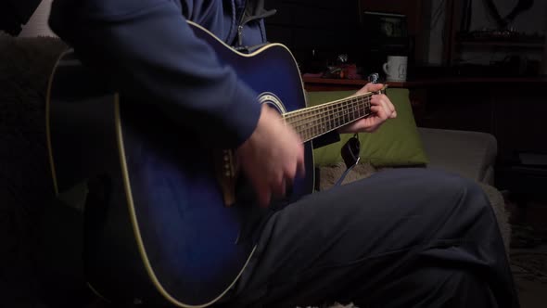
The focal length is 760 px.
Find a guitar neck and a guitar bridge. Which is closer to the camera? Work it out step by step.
Guitar neck: at (328, 116), depth ~ 235.7 cm
Guitar bridge: at (226, 174), depth ~ 187.9 cm
Depths: 187.9 < 235.7
Closer: guitar bridge
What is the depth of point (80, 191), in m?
1.720
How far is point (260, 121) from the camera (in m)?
1.794
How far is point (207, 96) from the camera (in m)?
1.696
